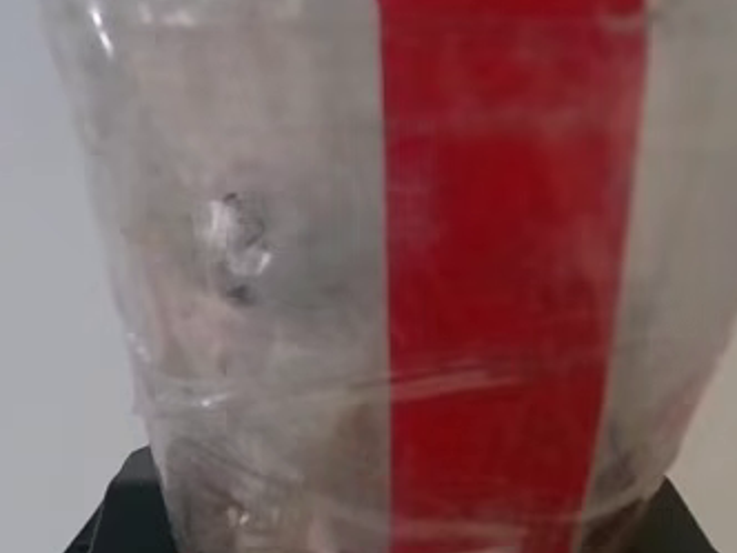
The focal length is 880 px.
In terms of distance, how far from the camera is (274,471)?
2.39 inches

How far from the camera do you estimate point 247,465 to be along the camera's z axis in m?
0.06

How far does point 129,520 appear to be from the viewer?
68 mm

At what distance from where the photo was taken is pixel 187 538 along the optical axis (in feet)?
0.21

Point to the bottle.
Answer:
(476, 278)

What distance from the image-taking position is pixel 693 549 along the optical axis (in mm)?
69

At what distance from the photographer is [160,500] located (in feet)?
0.23

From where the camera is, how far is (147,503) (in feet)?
0.23
